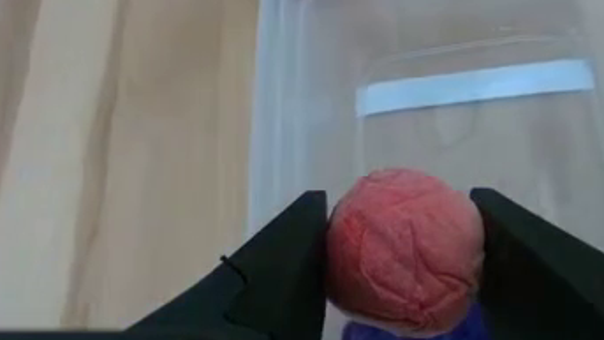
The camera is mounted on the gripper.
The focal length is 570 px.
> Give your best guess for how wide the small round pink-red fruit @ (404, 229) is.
Approximately 2.4 cm.
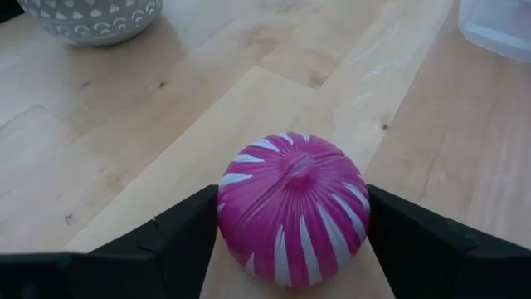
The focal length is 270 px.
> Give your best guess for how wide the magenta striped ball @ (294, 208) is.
Approximately 4.9 cm.
